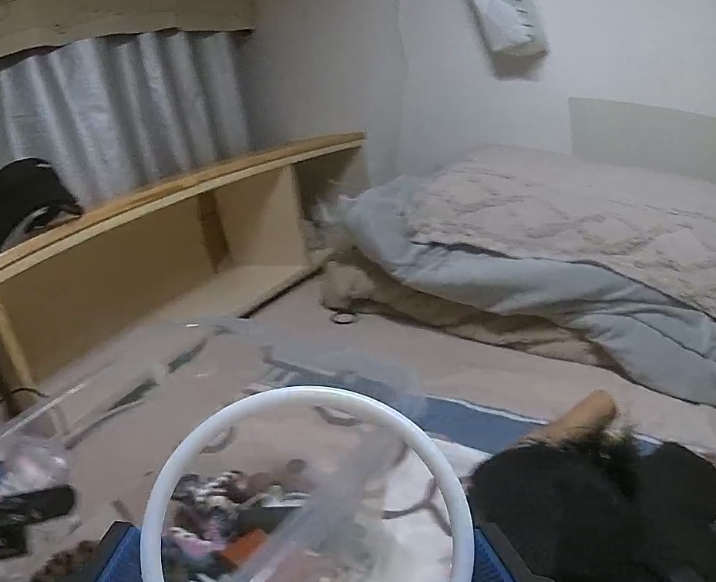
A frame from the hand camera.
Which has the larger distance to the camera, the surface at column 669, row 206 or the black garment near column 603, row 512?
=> the surface at column 669, row 206
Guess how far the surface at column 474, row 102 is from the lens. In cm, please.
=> 112.2cm
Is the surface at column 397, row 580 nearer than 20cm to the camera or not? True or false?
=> false
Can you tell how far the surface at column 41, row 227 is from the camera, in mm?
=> 667mm
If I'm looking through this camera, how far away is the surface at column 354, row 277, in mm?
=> 903mm
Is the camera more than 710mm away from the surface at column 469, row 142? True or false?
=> true
